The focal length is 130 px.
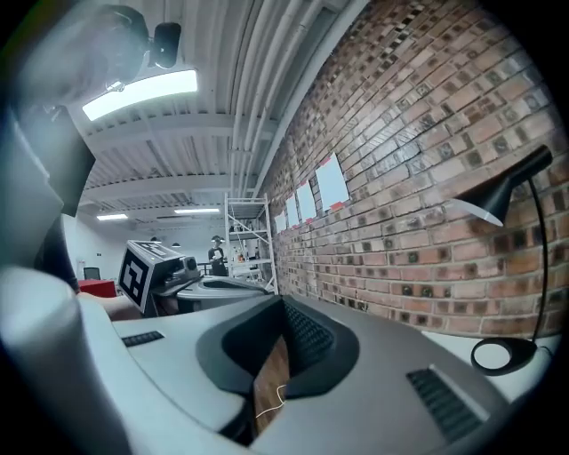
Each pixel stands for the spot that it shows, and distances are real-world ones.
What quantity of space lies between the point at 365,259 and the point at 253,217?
2.27m

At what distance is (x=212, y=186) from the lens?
105.68 inches

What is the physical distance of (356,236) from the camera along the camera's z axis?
60.3 centimetres

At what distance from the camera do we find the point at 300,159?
3.464ft

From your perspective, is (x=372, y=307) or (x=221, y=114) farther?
(x=221, y=114)

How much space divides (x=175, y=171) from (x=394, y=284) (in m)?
3.55

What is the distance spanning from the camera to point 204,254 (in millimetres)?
3433

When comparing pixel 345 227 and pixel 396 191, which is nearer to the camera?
pixel 396 191

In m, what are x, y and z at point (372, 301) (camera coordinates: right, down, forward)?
(0.410, 0.350, 0.502)

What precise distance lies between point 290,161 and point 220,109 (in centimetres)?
127.6

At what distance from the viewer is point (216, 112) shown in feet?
4.47

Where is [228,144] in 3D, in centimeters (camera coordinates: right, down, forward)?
(-93.6, -138.8, 198.2)

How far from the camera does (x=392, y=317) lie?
1.301 ft

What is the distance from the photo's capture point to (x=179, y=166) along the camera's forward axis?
2.17 metres

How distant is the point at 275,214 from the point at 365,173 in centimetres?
128.5

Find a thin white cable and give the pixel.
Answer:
[276, 408]

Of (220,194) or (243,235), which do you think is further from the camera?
(220,194)

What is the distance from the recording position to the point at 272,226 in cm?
180.6
